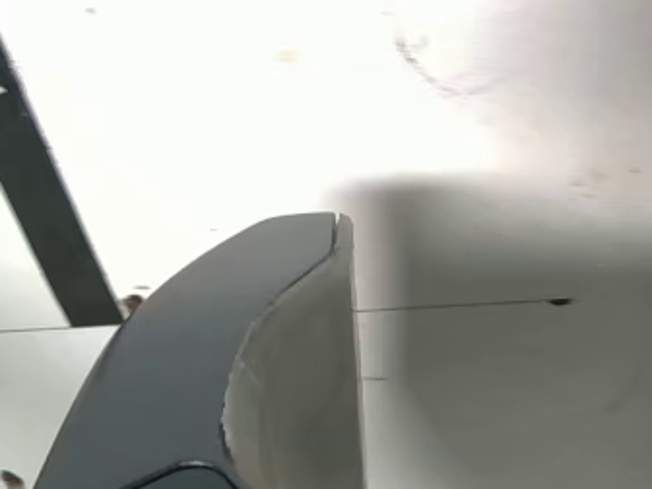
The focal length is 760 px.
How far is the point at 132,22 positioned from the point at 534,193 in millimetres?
94

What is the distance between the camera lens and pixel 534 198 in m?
0.162

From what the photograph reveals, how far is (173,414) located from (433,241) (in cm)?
10.3

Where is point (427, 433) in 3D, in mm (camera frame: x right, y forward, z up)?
(27, 201, -51)

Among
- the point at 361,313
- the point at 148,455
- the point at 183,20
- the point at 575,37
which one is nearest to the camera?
the point at 148,455

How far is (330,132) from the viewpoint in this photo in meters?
0.168

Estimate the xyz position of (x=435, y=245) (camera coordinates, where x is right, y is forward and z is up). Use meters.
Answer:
(0.025, 0.174, 0.000)

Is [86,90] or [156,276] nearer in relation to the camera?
[86,90]

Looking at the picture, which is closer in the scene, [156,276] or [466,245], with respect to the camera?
[466,245]

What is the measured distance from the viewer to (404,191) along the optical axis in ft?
0.556

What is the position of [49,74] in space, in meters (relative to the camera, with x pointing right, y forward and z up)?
(-0.065, 0.181, 0.040)

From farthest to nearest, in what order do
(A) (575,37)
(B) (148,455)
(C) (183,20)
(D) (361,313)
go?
(D) (361,313) → (C) (183,20) → (A) (575,37) → (B) (148,455)

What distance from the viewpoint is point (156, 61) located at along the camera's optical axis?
0.564 ft

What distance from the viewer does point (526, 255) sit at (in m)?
0.168

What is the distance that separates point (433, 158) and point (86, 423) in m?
0.103

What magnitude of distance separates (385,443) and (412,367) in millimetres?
28

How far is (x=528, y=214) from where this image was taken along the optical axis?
164 mm

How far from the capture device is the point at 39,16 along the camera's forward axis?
0.175 m

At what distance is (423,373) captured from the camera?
0.628 feet

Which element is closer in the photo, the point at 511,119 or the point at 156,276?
the point at 511,119

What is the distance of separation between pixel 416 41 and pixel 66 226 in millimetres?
105

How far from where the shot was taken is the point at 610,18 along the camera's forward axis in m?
0.142

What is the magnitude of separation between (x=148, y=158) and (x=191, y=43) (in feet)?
0.103
